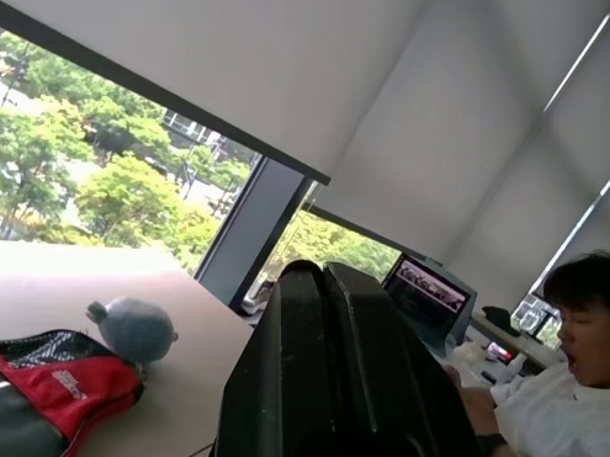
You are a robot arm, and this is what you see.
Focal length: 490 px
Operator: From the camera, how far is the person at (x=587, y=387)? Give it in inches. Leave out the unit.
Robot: 33.9
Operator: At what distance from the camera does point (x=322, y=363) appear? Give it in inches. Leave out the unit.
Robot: 2.6
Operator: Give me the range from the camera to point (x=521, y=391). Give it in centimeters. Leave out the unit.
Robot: 92.8
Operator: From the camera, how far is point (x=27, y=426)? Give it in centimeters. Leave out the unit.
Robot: 31.8
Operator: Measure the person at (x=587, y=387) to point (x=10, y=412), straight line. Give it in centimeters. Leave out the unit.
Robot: 88.6
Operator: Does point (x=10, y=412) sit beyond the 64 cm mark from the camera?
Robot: No.
